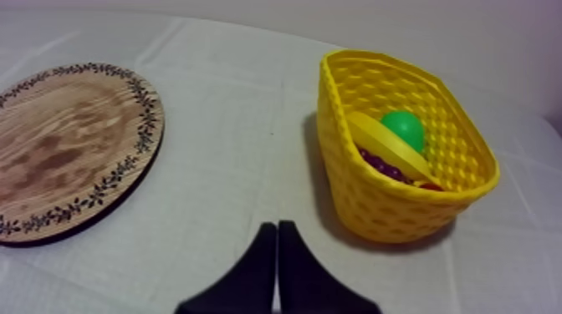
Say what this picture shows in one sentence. The picture shows a round wooden board and a yellow basket of fruit-like items on a pale surface, seen from above a dark gripper.
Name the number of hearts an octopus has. Three hearts
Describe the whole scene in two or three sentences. A yellow woven-look basket stands on the right, holding a rounded green item, a long yellow item that looks like a banana, and some dark purple, grape-like pieces. On the left is a round wooden board with a dark leafy pattern around its rim. The dark tips of a gripper show at the bottom edge.
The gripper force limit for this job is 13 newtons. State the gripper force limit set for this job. The gripper force limit is 13 newtons.
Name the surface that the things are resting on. A pale, cloth-like tabletop
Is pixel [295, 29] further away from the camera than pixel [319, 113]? yes
